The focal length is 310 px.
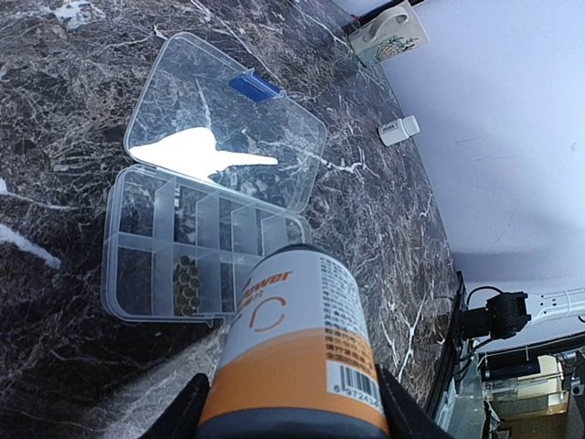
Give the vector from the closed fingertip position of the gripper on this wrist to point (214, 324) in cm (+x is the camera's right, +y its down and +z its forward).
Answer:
(-3.8, -0.1, 6.0)

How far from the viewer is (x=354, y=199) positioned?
12.56 inches

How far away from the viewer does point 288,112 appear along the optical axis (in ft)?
0.87

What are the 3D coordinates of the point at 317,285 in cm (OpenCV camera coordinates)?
(1.1, 2.2, 10.3)

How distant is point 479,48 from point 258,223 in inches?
30.25

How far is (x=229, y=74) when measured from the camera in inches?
8.58

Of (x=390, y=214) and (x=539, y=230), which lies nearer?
(x=390, y=214)

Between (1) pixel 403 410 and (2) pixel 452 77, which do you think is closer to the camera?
(1) pixel 403 410

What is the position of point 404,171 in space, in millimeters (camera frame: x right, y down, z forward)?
(211, -87, 523)

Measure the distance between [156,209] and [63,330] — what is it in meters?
0.07

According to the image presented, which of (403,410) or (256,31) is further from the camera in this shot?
(256,31)

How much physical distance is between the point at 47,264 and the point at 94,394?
0.06 metres

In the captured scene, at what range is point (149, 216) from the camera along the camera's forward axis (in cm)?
14.1

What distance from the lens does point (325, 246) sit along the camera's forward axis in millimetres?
253

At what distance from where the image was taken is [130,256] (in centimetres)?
12.7

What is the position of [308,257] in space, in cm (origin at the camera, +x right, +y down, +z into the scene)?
(0.9, 1.4, 12.3)

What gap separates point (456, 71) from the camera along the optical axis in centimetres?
64.0

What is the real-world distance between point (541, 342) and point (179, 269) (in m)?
0.95

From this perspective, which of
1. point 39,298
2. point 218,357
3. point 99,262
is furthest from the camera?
point 218,357

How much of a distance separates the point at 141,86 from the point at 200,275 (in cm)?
11.1

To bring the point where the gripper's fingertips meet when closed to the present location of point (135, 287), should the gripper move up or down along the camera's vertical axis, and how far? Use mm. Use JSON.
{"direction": "up", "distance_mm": 25}

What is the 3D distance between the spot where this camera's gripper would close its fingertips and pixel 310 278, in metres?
0.04

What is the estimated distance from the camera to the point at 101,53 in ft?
0.44

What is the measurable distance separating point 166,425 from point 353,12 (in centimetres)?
84.7

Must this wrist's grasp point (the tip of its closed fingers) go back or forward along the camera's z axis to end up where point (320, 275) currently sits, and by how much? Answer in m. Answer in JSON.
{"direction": "forward", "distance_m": 0.018}

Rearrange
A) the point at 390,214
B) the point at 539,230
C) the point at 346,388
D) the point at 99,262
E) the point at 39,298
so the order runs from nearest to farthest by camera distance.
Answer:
the point at 346,388 → the point at 39,298 → the point at 99,262 → the point at 390,214 → the point at 539,230

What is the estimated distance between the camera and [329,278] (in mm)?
111
